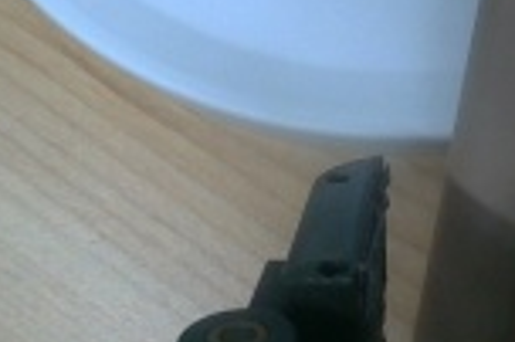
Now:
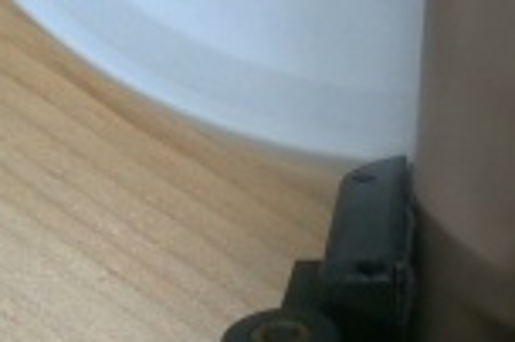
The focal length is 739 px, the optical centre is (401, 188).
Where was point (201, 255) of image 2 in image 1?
[183, 222]
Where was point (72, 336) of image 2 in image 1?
[66, 294]
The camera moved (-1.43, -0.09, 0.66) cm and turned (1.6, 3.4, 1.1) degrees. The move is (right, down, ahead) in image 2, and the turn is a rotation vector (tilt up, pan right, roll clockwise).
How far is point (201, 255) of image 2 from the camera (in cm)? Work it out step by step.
Match in image 1: (183, 222)
Lens distortion: small
Without the rotation = (183, 222) rotated by (-1.6, -3.4, -1.1) degrees = (135, 248)
Parallax in x = 135 - 201 = -66 px
Pixels from centre = 135 - 401 = -266 px
Depth = (focal length * move right - pixels from centre * move ahead) / parallax = (739 * (-1.43) - (-266) * 0.66) / (-66) = (-1056.77 - (-175.56)) / (-66) = -881.21 / (-66) = 13.4 cm
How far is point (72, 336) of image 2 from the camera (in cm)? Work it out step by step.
Match in image 1: (66, 294)
Lens distortion: small
Without the rotation = (66, 294) rotated by (-1.6, -3.4, -1.1) degrees = (12, 326)
Parallax in x = 12 - 72 = -60 px
Pixels from centre = 12 - 401 = -389 px
Depth = (focal length * move right - pixels from centre * move ahead) / parallax = (739 * (-1.43) - (-389) * 0.66) / (-60) = (-1056.77 - (-256.74)) / (-60) = -800.03 / (-60) = 13.3 cm
